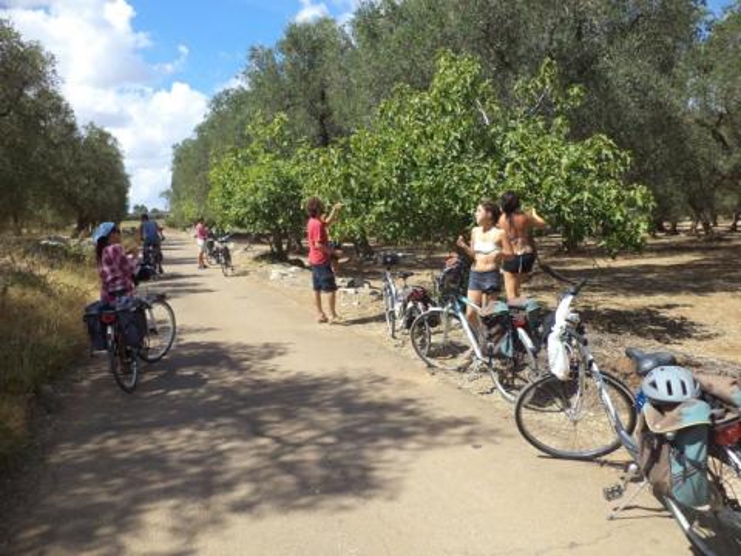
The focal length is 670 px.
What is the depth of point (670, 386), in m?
3.467
